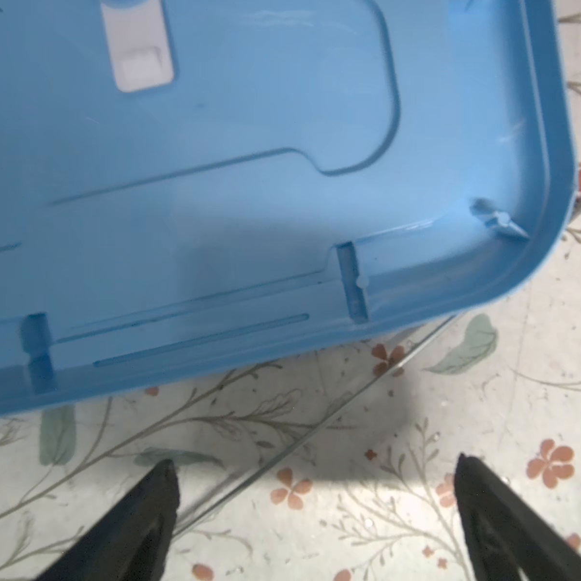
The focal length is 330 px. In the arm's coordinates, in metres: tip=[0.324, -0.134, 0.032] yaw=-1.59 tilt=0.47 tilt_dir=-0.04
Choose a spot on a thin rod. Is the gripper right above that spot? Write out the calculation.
Thin rod: at (310, 435)
Spot straight below the gripper: (313, 445)
Gap right in the image: about -0.001 m
Gap up in the image: about 0.003 m
Image right, in the arm's axes = (cos(yaw), sin(yaw)) = (cos(-1.59), sin(-1.59)) = (-0.019, -1.000)
Image up, in the arm's axes = (-sin(yaw), cos(yaw)) = (1.000, -0.019)
Move = gap right * image right + gap up * image up = -0.001 * (-0.019, -1.000) + 0.003 * (1.000, -0.019) = (0.003, 0.001) m
Target = tip + move = (0.324, -0.134) + (0.003, 0.001) = (0.327, -0.133) m
Distance to move = sqrt(0.003^2 + 0.001^2) = 0.003 m
Lined up (within 0.02 m)? 0.003 < 0.02, so yes
